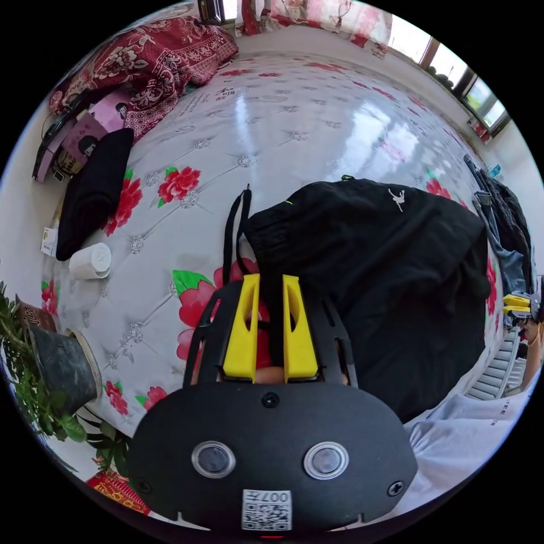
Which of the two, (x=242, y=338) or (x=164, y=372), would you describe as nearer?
(x=242, y=338)

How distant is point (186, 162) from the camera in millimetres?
217

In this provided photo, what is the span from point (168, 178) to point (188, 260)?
168mm

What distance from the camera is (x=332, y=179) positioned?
0.214 meters

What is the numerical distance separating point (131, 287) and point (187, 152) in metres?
0.259

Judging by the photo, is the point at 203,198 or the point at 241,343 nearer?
the point at 241,343

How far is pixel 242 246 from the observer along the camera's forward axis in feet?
0.641

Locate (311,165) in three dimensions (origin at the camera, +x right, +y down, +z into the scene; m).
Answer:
(0.062, -0.180, 0.217)

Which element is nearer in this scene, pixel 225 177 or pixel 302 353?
pixel 302 353

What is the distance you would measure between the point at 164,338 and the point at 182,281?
0.280ft

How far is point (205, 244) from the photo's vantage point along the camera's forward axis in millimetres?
196

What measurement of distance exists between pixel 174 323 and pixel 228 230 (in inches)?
5.62

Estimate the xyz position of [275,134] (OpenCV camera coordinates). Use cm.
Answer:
(0.4, -26.8, 22.9)

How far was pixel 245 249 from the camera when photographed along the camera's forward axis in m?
0.195

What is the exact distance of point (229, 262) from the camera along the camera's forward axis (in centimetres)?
19.2

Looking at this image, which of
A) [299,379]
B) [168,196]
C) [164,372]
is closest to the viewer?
[299,379]

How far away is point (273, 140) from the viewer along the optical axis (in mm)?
225

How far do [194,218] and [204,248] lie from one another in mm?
51

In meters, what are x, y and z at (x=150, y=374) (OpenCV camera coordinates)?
(-0.189, 0.150, 0.171)

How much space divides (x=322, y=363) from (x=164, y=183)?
1.070ft

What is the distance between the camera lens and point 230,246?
0.640 ft

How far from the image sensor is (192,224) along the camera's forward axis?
0.655ft

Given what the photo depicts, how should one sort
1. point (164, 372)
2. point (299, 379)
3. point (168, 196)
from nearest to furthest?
point (299, 379) → point (164, 372) → point (168, 196)
